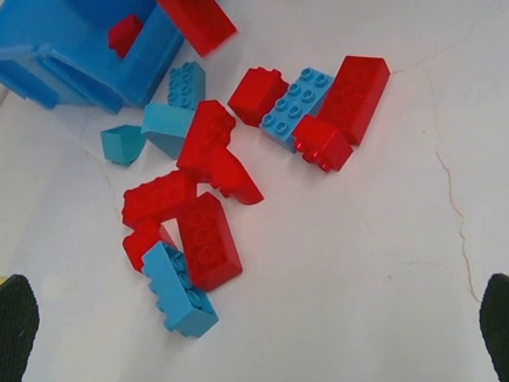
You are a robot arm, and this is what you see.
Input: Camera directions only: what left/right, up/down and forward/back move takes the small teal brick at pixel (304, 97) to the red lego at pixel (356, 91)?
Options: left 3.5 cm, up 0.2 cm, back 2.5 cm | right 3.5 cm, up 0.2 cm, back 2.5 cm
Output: right 3.5 cm, up 0.2 cm, back 2.5 cm
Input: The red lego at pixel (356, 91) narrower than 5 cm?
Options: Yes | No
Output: Yes
